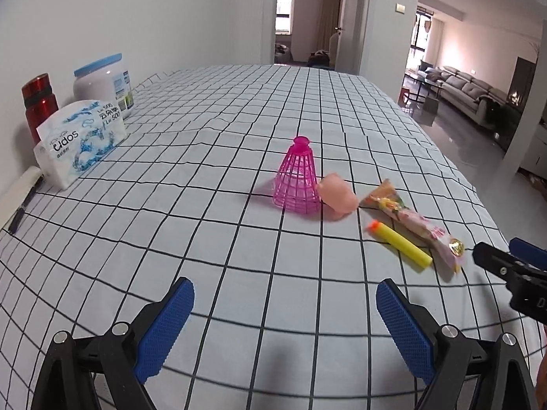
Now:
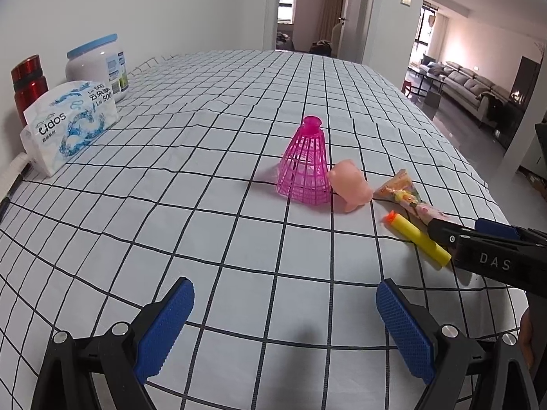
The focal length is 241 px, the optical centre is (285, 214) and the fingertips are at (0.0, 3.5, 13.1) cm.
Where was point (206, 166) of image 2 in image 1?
[210, 181]
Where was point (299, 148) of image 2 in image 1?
[291, 164]
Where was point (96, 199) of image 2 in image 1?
[111, 211]
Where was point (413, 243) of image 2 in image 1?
[396, 245]
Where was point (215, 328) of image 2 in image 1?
[220, 318]
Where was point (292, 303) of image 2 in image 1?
[285, 297]
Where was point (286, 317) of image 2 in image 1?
[280, 309]
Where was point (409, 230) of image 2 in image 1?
[390, 234]
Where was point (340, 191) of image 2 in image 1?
[328, 201]
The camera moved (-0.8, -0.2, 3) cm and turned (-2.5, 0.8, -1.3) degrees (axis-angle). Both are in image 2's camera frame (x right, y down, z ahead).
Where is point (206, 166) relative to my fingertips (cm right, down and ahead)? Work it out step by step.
Same point in image 1: (210, 181)
Lens distortion: small
Without the rotation = (210, 181) rotated by (2.5, -0.8, 1.3) degrees = (207, 168)
Shift in y = 168 - 166 = 2 px, too small to triangulate
Depth ≈ 23.8 cm
Right of the camera ≈ -8.3 cm
Down from the camera ≈ -4.9 cm
Offset = (right, down, depth) - fingertips = (-8.3, -4.9, 23.8) - (0.0, 3.5, 13.1) = (-8.3, -8.4, 10.7) cm
Between the fingers? no
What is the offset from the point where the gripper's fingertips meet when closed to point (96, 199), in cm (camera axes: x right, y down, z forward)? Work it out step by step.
Same point in image 1: (111, 211)
Lens distortion: too large to triangulate
Depth ≈ 19.3 cm
Right of the camera ≈ -19.8 cm
Down from the camera ≈ -1.6 cm
Offset = (right, down, depth) - fingertips = (-19.8, -1.6, 19.3) - (0.0, 3.5, 13.1) = (-19.8, -5.1, 6.2) cm
Between the fingers? no
